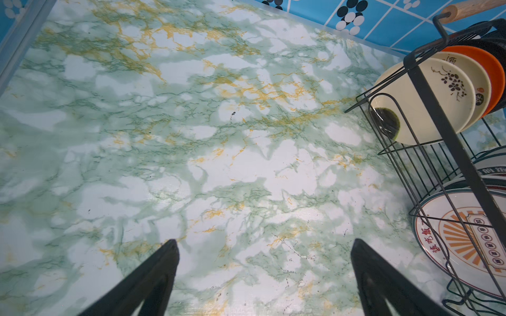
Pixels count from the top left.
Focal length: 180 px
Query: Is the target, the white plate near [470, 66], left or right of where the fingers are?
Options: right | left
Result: right
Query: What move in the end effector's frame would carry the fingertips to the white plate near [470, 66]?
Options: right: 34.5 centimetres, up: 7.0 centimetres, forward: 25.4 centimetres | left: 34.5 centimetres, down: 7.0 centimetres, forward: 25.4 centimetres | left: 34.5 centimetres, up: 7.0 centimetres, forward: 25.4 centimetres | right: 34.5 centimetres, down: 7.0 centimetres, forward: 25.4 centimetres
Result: right: 34.5 centimetres, up: 7.0 centimetres, forward: 25.4 centimetres
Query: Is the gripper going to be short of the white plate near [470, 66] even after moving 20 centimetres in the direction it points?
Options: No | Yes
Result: Yes
